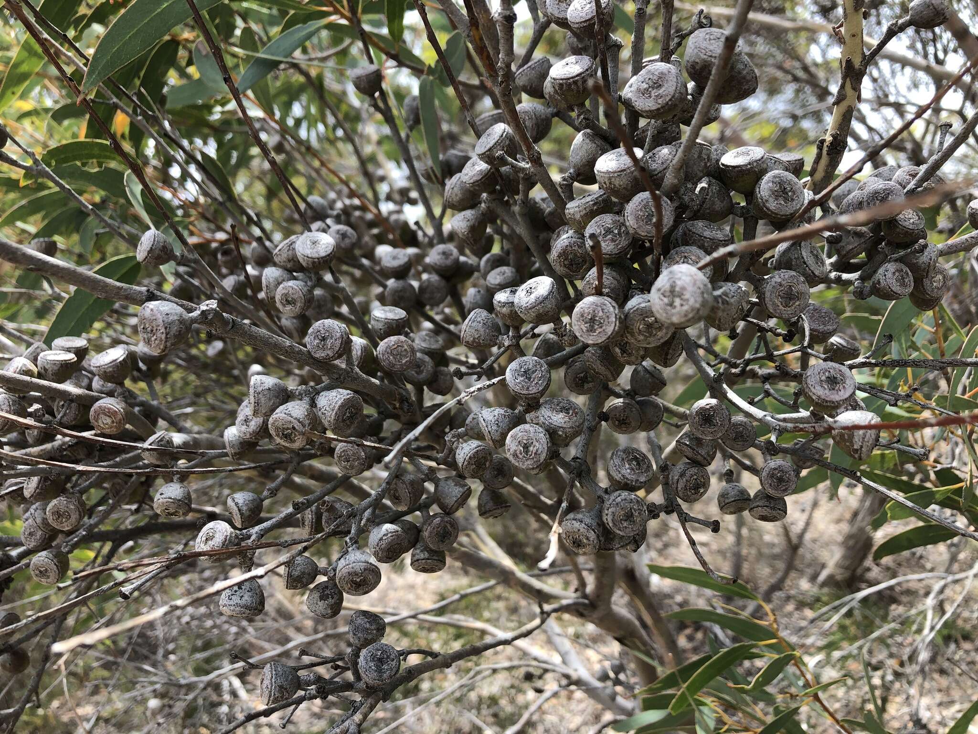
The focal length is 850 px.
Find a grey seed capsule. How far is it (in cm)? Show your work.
Position in the image: (655, 91)
Endpoints: (622, 98), (685, 86)
Apparent size = √((685 - 622)² + (98 - 86)²) = 64 px
Real size ≈ 1.2 cm
Depth = focal length · real size / apparent size = 850 · 1.2 / 64 = 15.9 cm
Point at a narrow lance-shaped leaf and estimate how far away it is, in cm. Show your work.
Position in the image: (90, 303)
Endpoints: (46, 343), (135, 256)
Apparent size = √((135 - 46)² + (343 - 256)²) = 124 px
Real size ≈ 3.6 cm
Depth = focal length · real size / apparent size = 850 · 3.6 / 124 = 24.7 cm
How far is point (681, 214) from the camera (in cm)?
16.9
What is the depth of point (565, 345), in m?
0.187
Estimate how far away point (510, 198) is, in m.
0.198
